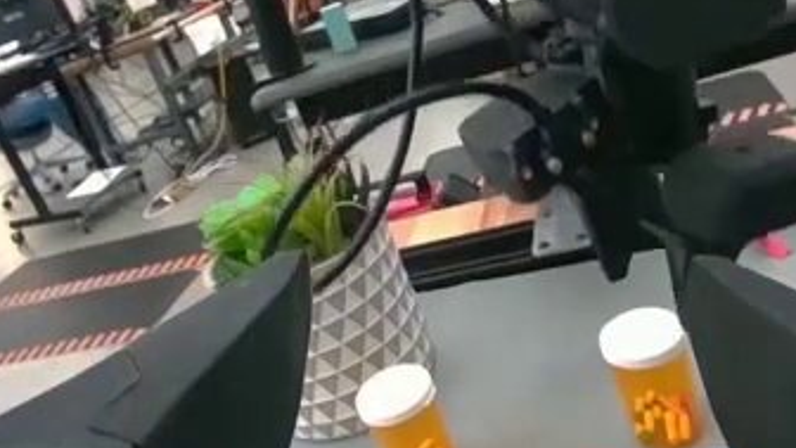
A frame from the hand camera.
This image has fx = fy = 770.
If the gripper moved left, as seen from its wrist camera, would that carry it toward the white cap at column 645, row 333?
=> No.
If you ran np.fliplr on the photo, which side would the white cap at column 645, row 333 appear on, right or left?
=> Left.
